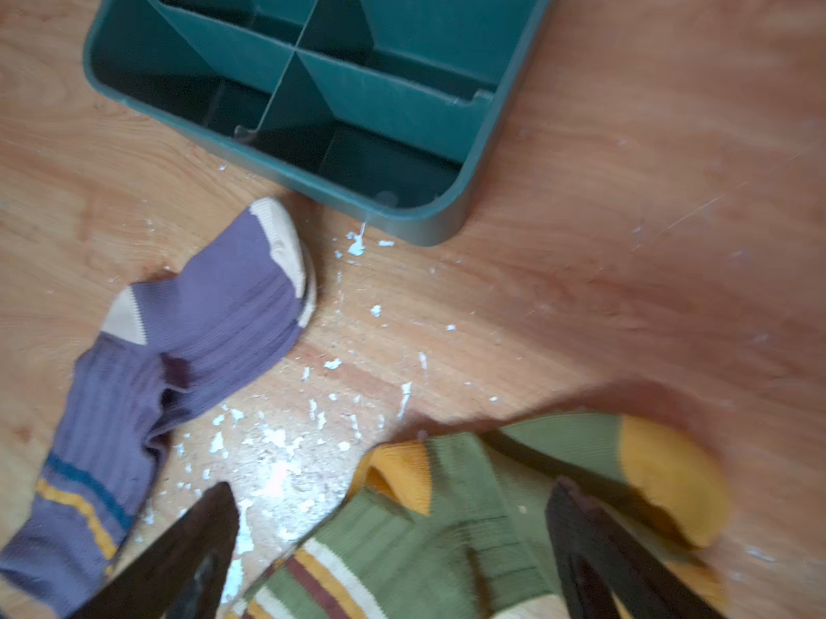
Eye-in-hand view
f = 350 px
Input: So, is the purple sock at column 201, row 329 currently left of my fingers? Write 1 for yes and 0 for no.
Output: 1
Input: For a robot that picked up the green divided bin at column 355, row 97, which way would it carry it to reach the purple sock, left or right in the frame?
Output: left
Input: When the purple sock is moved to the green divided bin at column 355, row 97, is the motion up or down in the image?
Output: up
